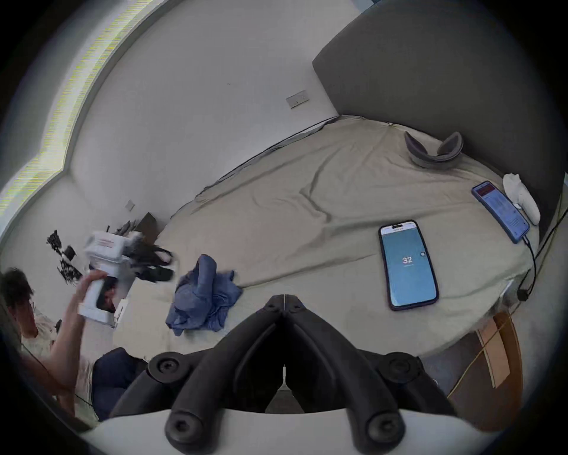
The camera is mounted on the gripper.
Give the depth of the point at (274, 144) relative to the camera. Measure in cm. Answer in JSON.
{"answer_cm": 135.8}
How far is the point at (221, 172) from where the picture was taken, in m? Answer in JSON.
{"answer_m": 1.474}
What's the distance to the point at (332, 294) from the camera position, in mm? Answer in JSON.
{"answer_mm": 267}
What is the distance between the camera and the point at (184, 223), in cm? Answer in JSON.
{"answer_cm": 108.2}
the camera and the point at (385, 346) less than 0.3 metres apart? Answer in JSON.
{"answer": true}
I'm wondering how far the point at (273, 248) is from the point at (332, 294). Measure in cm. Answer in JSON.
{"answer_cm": 20.1}
